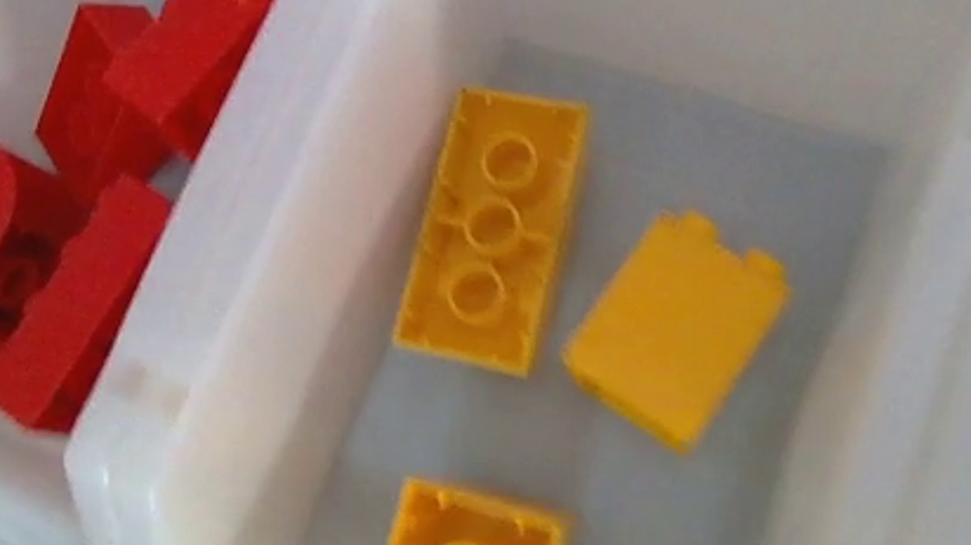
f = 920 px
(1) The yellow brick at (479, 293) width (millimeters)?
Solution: About 33 mm
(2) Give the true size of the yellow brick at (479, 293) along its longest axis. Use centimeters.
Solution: About 6.4 cm
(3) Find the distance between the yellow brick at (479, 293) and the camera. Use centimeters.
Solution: About 21.0 cm
